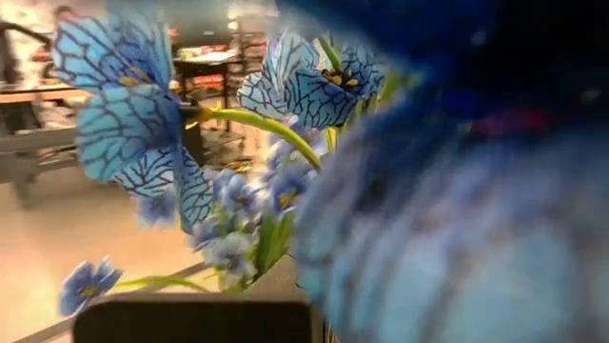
Input: Let me know the depth of point (39, 145).
A. 0.65 m B. 2.20 m C. 0.97 m D. 1.46 m
Output: B
Input: How far away does point (85, 76) sit from the point where this was shot?
A. 0.05 m B. 0.07 m C. 0.10 m
Output: C
Input: Give me the range from the camera to point (86, 207).
A. 1.45 m B. 2.38 m
Output: B
Input: Distance of point (89, 200) from the lens?
A. 1.16 m B. 2.47 m
Output: B
Input: Is the gap between the camera and point (166, 312) smaller than 0.05 m?
A. Yes B. No
Output: A
Input: Please determine how far apart point (86, 207) and point (89, 200) are.
A. 0.04 m B. 0.11 m C. 0.06 m D. 0.02 m
Output: B
Input: Depth estimate for point (27, 121), please.
A. 1.30 m B. 0.79 m C. 2.14 m
Output: C
